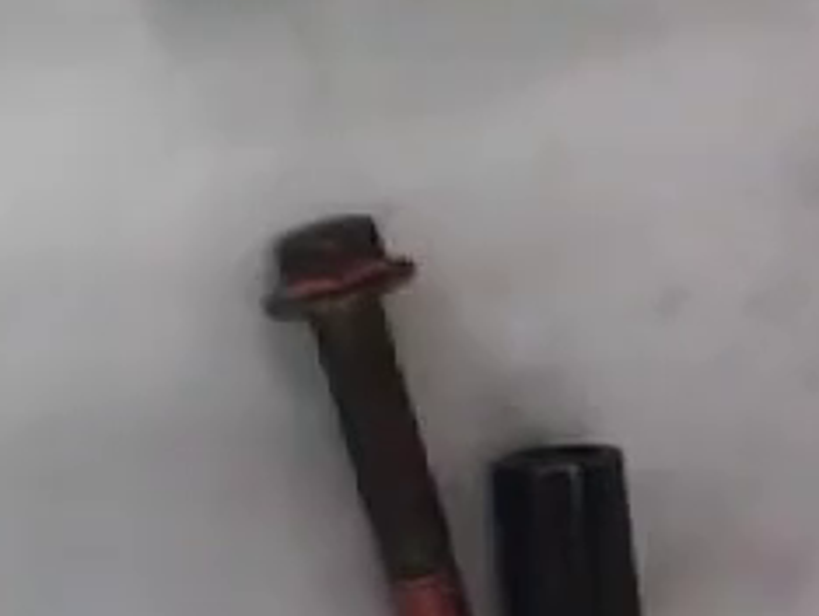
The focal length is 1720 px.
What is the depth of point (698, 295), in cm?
24.7
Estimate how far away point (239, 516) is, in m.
0.221
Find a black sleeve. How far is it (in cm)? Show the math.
Location: (568, 579)
Edges: (502, 593), (634, 576)
Apparent size = √((634 − 502)² + (593 − 576)²) = 133 px
True size ≈ 1.7 cm
Distance from the camera = focal length × true size / apparent size = 1720 × 1.7 / 133 = 22.0 cm
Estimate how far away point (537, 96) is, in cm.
24.1
